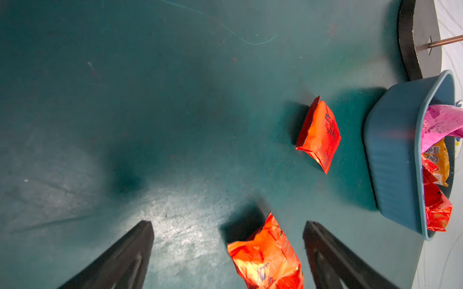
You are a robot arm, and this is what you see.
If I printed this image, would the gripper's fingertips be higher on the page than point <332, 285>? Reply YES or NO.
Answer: YES
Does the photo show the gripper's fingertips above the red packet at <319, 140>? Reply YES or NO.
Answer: NO
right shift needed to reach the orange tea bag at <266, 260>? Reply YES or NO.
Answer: YES
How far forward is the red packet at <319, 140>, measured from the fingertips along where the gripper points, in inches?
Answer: 3.6 inches
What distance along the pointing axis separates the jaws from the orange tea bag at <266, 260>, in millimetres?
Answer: 22 millimetres
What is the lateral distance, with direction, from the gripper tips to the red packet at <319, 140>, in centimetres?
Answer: right: 9.5 centimetres
